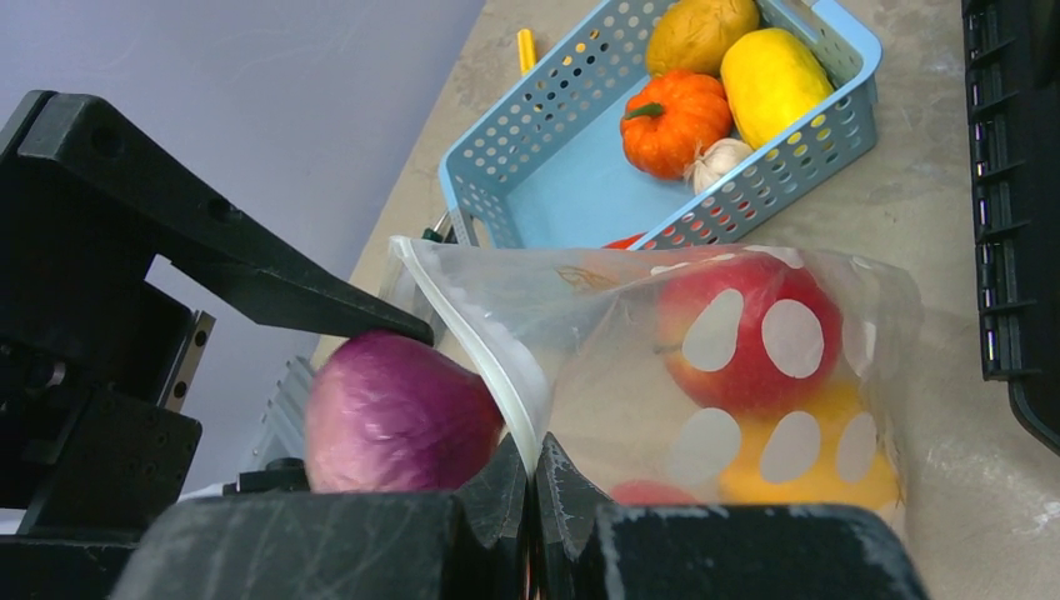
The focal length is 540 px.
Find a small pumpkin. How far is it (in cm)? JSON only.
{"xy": [676, 119], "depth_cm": 39.1}
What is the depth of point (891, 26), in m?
0.368
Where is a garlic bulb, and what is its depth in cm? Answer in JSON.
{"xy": [715, 161], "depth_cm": 36.9}
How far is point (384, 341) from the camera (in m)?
0.174
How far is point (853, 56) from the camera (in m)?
0.303
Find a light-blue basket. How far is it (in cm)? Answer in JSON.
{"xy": [568, 188], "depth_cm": 50.5}
